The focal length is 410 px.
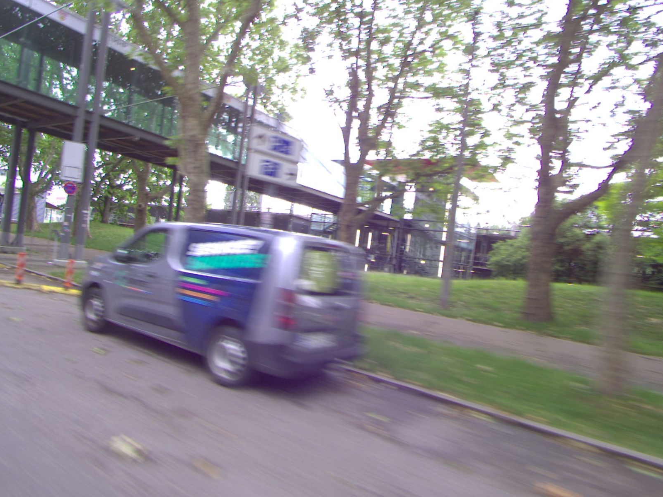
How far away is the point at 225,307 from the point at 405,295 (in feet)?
39.7

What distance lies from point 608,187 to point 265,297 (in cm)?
1033

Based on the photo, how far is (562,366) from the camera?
6.84 meters

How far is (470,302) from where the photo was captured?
14.9 metres

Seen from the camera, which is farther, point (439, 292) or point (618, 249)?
point (439, 292)

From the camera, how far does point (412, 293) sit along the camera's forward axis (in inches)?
648

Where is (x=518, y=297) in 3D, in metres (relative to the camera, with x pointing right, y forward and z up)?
(7.35, 15.55, -1.83)

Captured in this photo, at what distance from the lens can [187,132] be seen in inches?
405

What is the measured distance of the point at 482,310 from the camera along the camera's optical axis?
14172 millimetres

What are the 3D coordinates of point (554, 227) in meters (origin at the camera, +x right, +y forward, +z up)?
(6.55, 11.61, 0.60)

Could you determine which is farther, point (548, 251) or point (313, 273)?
point (548, 251)

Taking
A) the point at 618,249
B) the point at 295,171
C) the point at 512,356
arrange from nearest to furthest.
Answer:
the point at 618,249
the point at 512,356
the point at 295,171

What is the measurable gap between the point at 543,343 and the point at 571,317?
437 cm

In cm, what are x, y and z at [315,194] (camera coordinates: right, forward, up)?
(-92, 2445, 309)

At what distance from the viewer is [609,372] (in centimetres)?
522

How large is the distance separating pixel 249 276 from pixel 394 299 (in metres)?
10.4

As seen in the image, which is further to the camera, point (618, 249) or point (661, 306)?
point (661, 306)

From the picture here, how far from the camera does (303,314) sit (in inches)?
173

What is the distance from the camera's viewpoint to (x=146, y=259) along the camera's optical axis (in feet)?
20.1

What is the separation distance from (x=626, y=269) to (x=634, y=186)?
102cm

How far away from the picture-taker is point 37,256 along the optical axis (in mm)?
17545

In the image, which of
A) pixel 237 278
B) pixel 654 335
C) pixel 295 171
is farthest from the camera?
pixel 654 335

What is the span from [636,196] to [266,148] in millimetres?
6287
